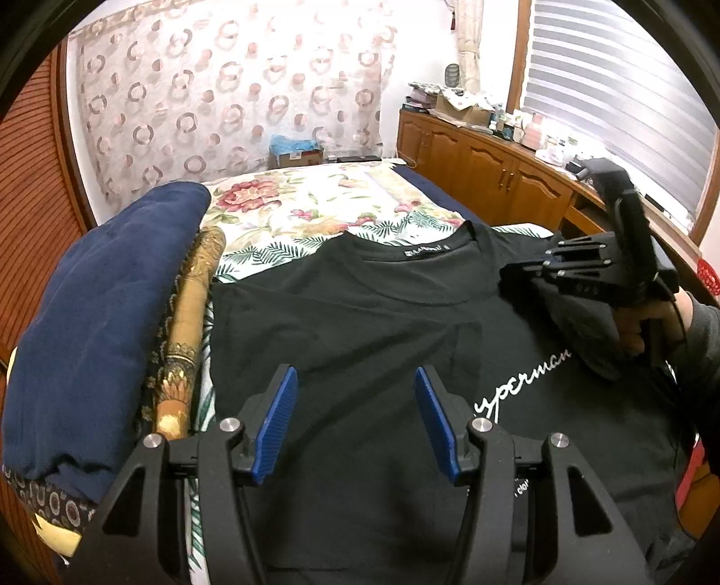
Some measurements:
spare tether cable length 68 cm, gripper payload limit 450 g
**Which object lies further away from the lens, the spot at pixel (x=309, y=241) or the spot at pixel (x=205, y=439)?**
the spot at pixel (x=309, y=241)

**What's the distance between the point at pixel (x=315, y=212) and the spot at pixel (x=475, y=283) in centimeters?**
75.3 centimeters

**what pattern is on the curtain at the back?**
rings and dots

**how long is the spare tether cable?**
68 cm

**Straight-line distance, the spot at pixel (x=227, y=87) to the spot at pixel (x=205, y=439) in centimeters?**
199.2 centimeters

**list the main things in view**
shirt, bed, folded blue cloth, curtain, wooden cabinets, window blind, two grippers, a hand

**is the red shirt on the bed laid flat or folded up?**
The shirt on the bed is black, not red, and it's partly folded with one side still spread out.

